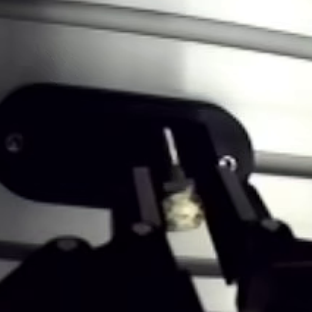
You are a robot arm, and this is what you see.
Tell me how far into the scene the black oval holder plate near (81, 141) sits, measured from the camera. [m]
That's 0.207 metres.

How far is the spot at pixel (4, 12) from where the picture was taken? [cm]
I'd say 20.5 centimetres.

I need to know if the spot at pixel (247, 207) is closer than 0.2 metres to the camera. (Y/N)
Y

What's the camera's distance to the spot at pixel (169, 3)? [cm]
Roughly 20.8 centimetres from the viewpoint.

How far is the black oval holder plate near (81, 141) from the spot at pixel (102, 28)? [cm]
About 4.4 centimetres apart.

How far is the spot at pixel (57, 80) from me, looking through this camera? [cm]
Somewhere near 21.0 centimetres.

